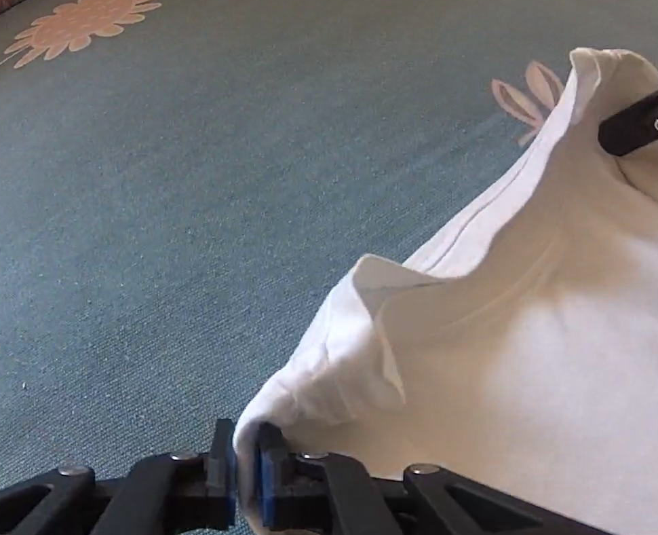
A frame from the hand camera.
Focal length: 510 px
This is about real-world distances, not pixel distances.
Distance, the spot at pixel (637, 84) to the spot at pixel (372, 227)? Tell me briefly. ~14.5 cm
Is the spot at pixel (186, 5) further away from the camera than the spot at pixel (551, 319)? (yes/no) Yes
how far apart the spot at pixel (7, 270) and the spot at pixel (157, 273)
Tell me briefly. My estimate is 8.7 cm.
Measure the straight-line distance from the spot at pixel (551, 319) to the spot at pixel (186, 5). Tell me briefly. Looks like 35.7 cm.
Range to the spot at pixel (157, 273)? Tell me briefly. Roughly 20.8 cm.
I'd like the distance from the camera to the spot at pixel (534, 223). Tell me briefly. Roughly 18.8 cm.
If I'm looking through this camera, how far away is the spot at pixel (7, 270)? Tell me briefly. Roughly 21.6 cm from the viewpoint.
